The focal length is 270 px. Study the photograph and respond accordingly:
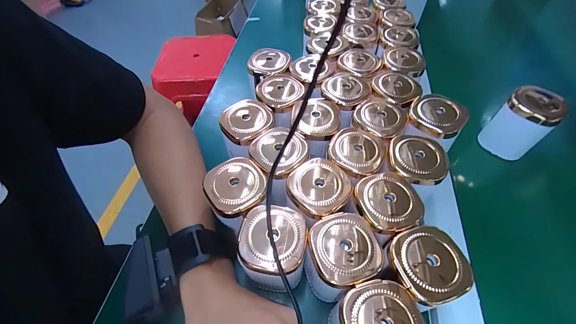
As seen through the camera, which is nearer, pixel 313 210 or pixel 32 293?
pixel 313 210

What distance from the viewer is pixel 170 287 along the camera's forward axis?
0.225 meters

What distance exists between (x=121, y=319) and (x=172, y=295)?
40 mm

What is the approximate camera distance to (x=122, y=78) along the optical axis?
10.97 inches

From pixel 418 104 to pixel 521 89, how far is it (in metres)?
0.136

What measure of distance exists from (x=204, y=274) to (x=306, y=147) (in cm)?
14.2

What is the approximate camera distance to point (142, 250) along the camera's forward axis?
0.245 m

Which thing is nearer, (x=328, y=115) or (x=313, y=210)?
(x=313, y=210)

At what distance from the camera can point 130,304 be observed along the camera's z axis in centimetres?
21.6

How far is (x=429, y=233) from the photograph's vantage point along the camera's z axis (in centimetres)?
21.1

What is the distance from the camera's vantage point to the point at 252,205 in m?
0.227

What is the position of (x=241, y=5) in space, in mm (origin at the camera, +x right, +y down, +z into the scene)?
(-267, -900, 1538)

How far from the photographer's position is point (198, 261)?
8.52 inches

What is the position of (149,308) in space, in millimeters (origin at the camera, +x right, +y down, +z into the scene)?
(-110, 117, 213)

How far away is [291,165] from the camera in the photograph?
0.818 feet

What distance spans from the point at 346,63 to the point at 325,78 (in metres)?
0.042

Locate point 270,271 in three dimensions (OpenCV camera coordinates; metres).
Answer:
(-0.013, 0.081, 0.198)

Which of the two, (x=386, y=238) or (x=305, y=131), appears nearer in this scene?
(x=386, y=238)

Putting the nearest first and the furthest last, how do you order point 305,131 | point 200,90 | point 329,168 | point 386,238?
point 386,238 < point 329,168 < point 305,131 < point 200,90

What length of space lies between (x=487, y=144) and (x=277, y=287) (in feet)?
1.068

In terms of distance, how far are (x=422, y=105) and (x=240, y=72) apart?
41.4 centimetres

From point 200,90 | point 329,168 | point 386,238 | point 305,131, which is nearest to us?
point 386,238

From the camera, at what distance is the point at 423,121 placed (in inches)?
11.02
